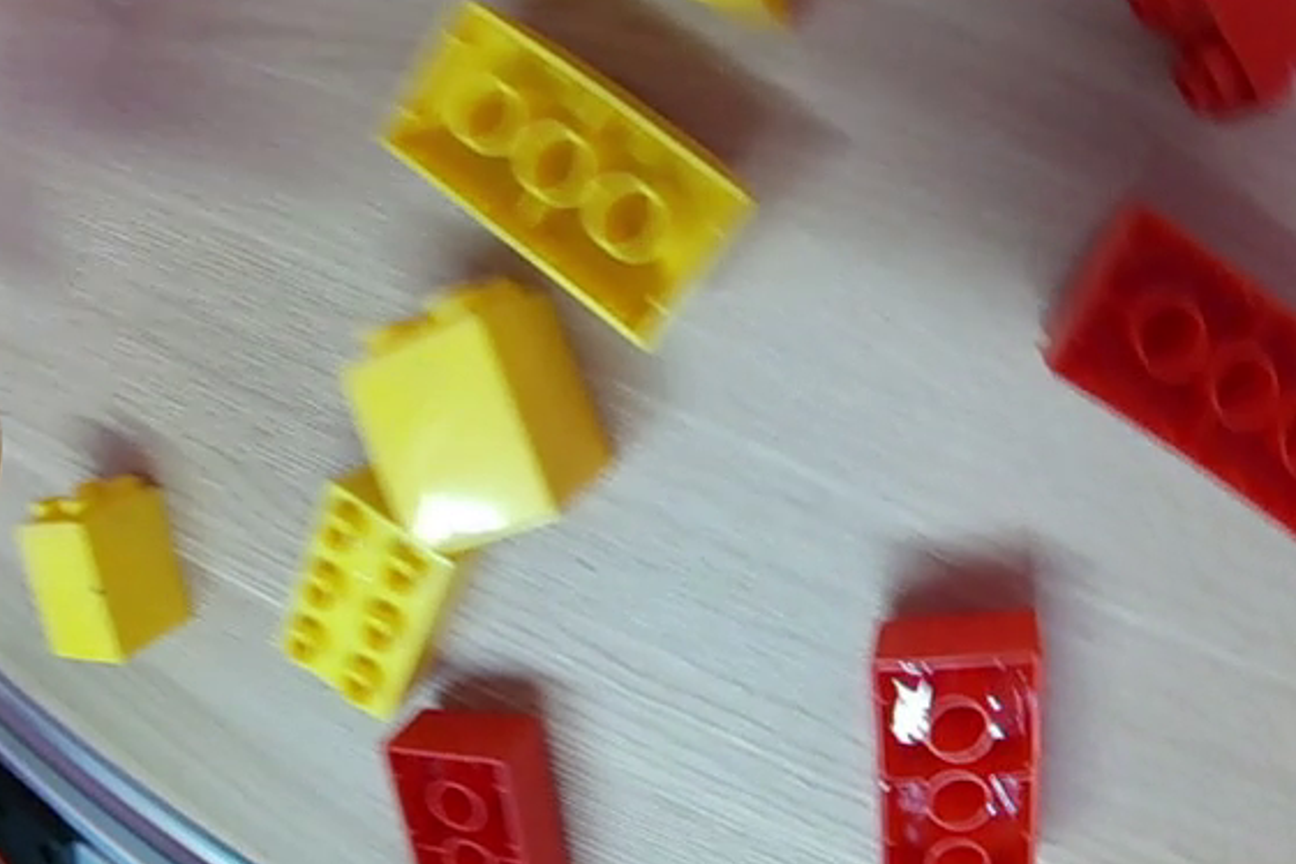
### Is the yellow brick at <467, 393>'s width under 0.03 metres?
no

